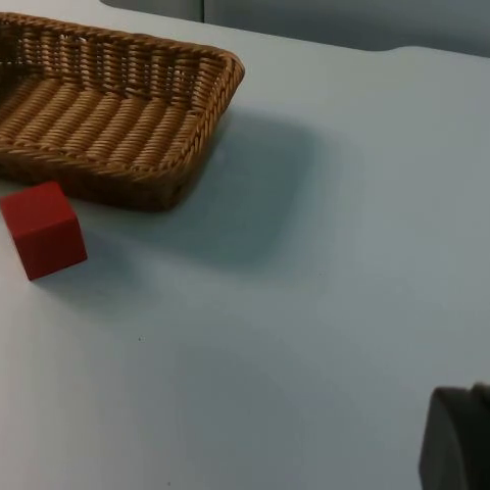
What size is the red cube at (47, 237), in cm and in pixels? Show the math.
Actual span ≈ 6.7 cm
Opposite edges: (29, 189), (60, 269)
Span in the image = √((60 - 29)² + (269 - 189)²) = 86 px
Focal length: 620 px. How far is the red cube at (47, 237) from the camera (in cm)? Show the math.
Depth = focal length · actual span / span in the image = 620 · 6.7 / 86 = 48.3 cm
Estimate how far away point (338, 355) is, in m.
0.456
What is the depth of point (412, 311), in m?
0.483
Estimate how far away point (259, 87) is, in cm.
68.4
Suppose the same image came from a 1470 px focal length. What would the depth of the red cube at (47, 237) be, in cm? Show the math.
Depth = focal length · actual span / span in the image = 1470 · 6.7 / 86 = 114.5 cm
